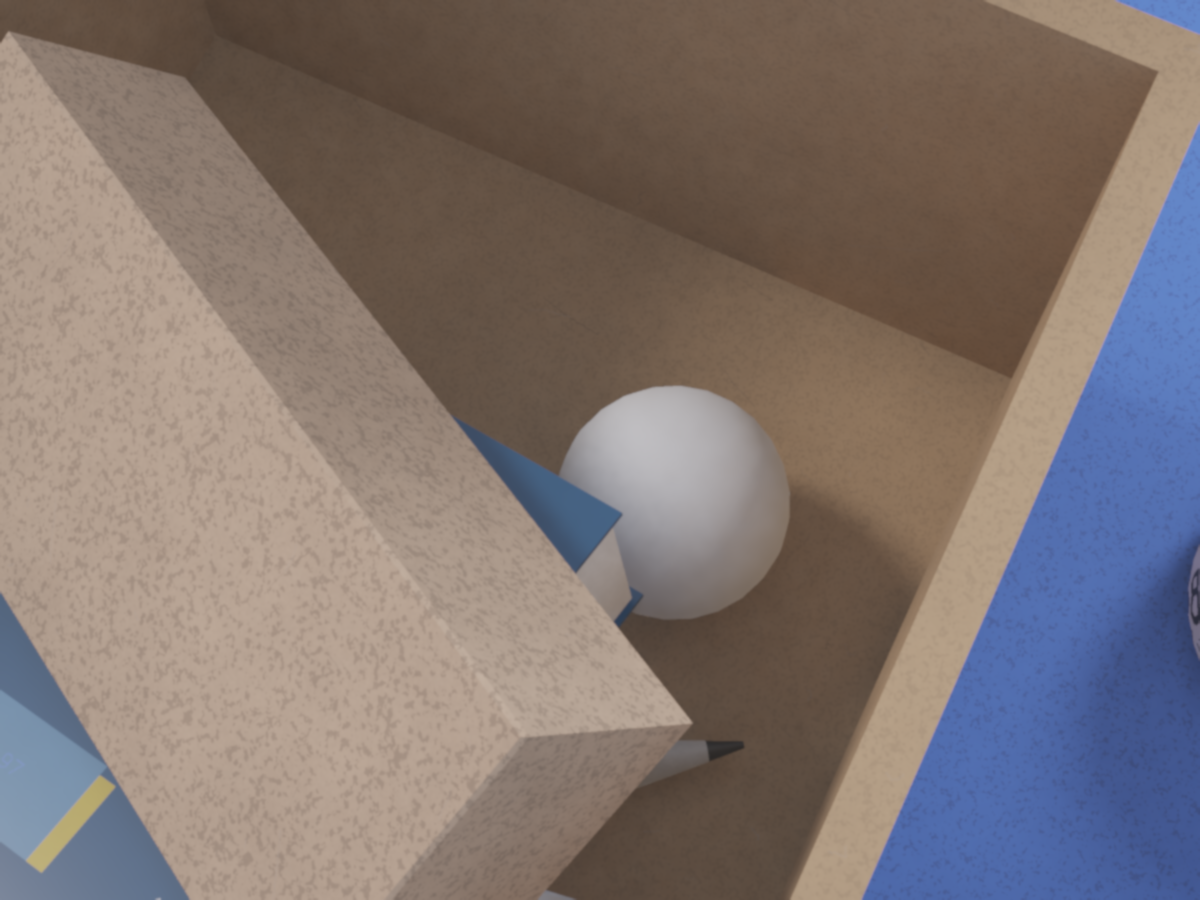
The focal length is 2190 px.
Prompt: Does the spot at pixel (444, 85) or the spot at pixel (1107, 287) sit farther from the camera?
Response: The spot at pixel (444, 85).

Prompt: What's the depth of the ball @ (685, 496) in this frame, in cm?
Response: Approx. 50.5 centimetres.

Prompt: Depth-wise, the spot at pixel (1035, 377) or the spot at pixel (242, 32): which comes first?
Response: The spot at pixel (1035, 377).

